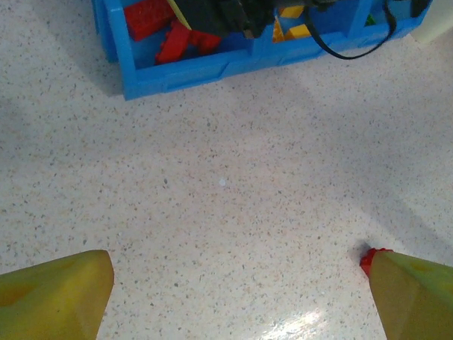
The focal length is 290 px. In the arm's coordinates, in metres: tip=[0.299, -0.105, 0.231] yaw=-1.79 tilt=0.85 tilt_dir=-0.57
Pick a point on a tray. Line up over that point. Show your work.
Tray: pixel (184, 65)
Spot straight below the gripper: (161, 258)
Gap right in the image ≈ 0.002 m
Gap up in the image ≈ 0.190 m
Image right, in the arm's axes = (cos(yaw), sin(yaw)) = (cos(-1.79), sin(-1.79)) = (-0.217, -0.976)
Image up, in the arm's axes = (-sin(yaw), cos(yaw)) = (0.976, -0.217)
Move = gap right · image right + gap up · image up = 0.002 · (-0.217, -0.976) + 0.190 · (0.976, -0.217) = (0.185, -0.043) m
Target = tip + move = (0.299, -0.105) + (0.185, -0.043) = (0.484, -0.148) m
Length of the move = √(0.185² + (-0.043)²) = 0.190 m
Lined up before moving (within 0.02 m)? 0.190 ≥ 0.02, so no
